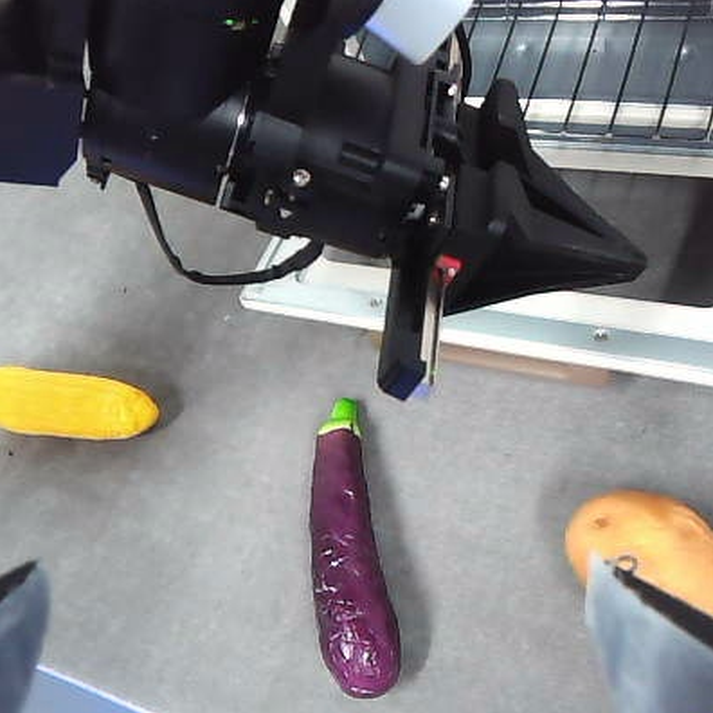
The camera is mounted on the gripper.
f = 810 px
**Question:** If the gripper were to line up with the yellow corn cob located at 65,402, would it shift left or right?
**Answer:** left

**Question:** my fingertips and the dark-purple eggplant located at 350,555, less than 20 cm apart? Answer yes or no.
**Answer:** no

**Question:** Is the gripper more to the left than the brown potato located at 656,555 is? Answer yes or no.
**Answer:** yes

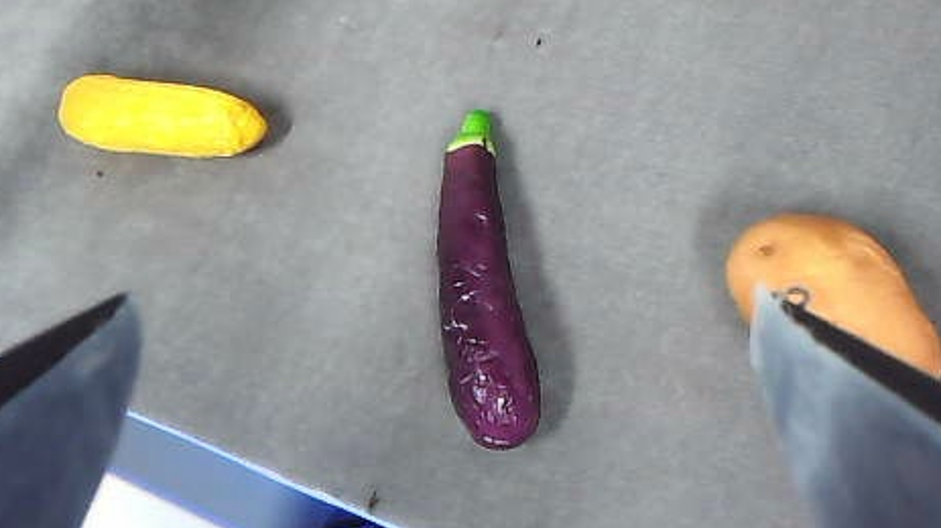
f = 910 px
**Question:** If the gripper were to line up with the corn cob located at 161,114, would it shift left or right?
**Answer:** left

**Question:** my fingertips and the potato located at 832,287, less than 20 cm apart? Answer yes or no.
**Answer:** no

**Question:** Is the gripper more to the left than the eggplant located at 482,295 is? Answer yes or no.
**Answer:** yes

